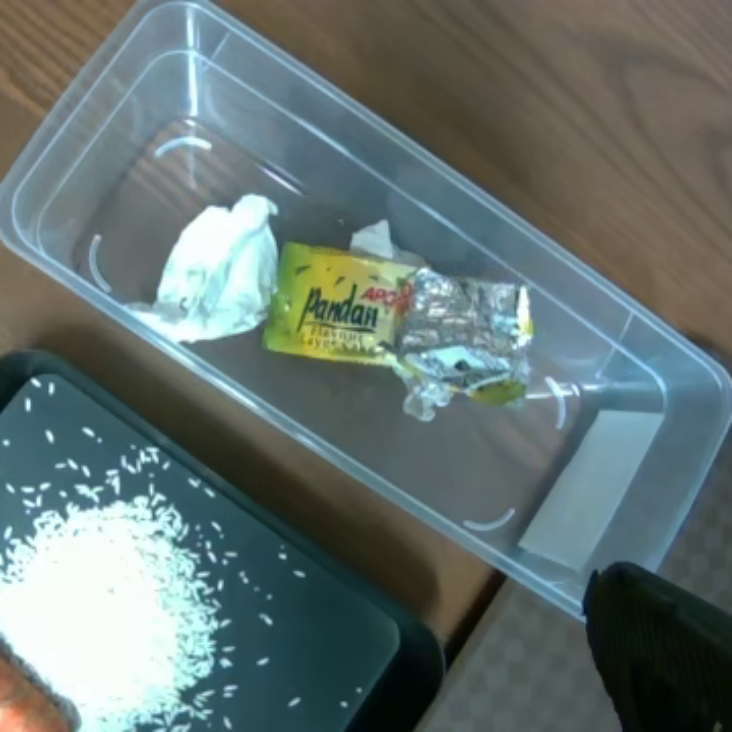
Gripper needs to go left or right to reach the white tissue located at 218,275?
Left
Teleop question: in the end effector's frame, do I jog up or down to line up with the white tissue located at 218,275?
Down
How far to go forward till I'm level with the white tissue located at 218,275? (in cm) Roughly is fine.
Approximately 24 cm
